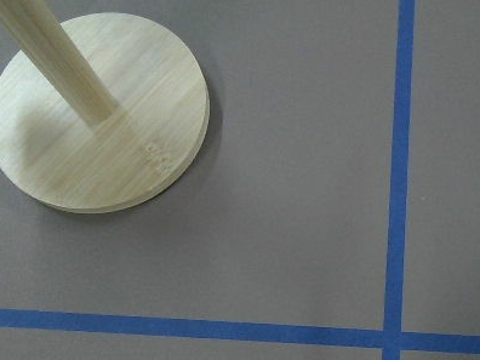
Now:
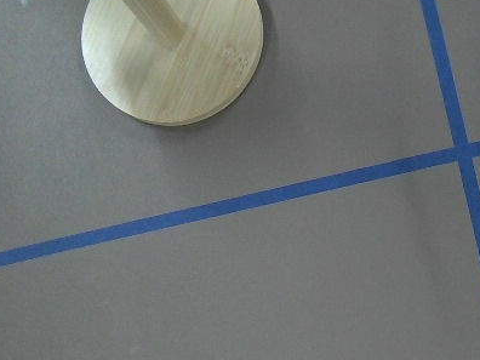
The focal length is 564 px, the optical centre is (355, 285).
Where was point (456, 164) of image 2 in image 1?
[379, 351]
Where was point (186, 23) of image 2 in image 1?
[118, 103]
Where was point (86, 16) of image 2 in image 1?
[10, 62]
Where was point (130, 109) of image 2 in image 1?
[17, 177]
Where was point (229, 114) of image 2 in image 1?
[133, 216]
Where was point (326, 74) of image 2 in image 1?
[260, 204]
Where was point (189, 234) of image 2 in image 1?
[31, 343]
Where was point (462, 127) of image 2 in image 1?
[398, 313]
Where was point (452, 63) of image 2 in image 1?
[407, 235]
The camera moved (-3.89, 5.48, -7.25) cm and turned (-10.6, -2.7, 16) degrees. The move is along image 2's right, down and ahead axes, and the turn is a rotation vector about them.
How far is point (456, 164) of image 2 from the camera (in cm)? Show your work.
Same point in image 1: (379, 351)
Lens distortion: small
With the camera's turn undone = (379, 351) rotated by (10.6, 2.7, -16) degrees = (408, 235)
Parallax in y = 235 - 164 = 71 px
Pixels from centre = 235 - 285 = -50 px
Depth = (focal length * move down - pixels from centre * move ahead) / parallax = (564 * 5.48 - (-50) * (-7.25)) / 71 = (3090.72 - 362.5) / 71 = 2728.22 / 71 = 38.4 cm
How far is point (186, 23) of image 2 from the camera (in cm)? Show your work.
Same point in image 1: (118, 103)
Lens distortion: small
With the camera's turn undone = (118, 103) rotated by (10.6, 2.7, -16) degrees = (76, 61)
Parallax in x = 76 - 186 = -110 px
Pixels from centre = 76 - 355 = -279 px
Depth = (focal length * move right - pixels from centre * move ahead) / parallax = (564 * (-3.89) - (-279) * (-7.25)) / (-110) = (-2193.96 - 2022.75) / (-110) = -4216.71 / (-110) = 38.3 cm
